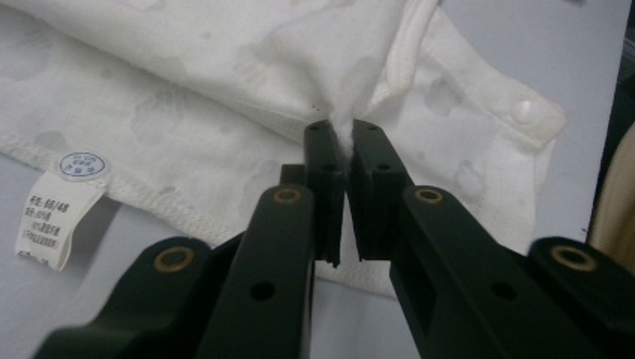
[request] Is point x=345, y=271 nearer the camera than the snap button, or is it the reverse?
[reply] point x=345, y=271
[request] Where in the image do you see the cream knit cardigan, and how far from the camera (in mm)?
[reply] no cream knit cardigan visible
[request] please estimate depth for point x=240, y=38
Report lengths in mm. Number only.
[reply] 110
